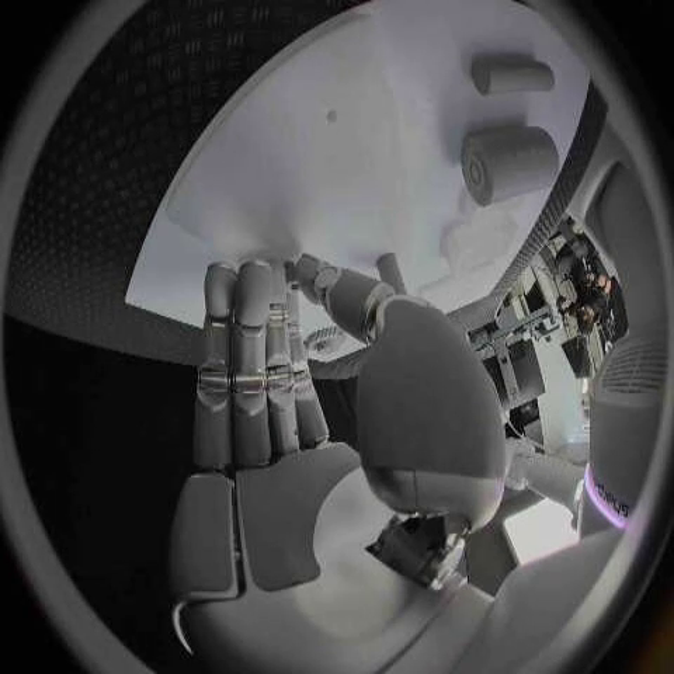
How far back from the lens is the surface at 391,226, in cm? About 12.6 cm.
Give the depth of the surface at 406,205 relative to the camera. Answer in cm. About 11.1 cm.
Depth of the surface at 184,218 from the viewer, in cm? About 7.4 cm.
